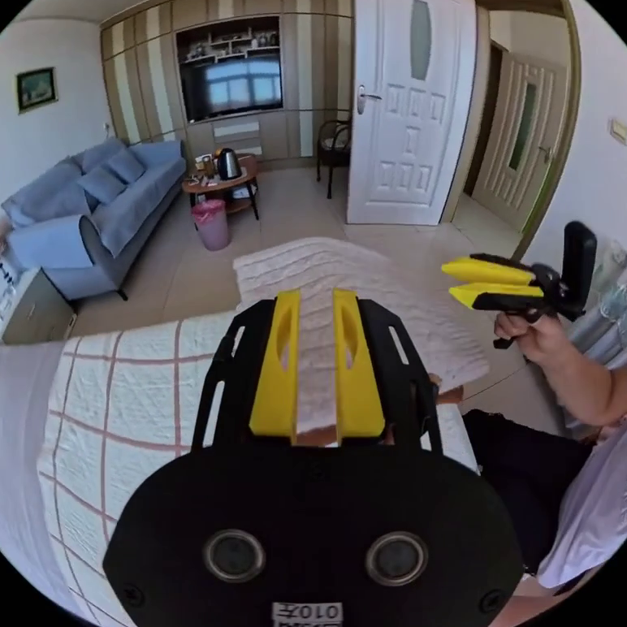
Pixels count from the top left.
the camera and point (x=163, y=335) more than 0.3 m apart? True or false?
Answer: true
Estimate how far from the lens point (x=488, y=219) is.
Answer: ~2.08 m
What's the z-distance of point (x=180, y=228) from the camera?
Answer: ~1.87 m
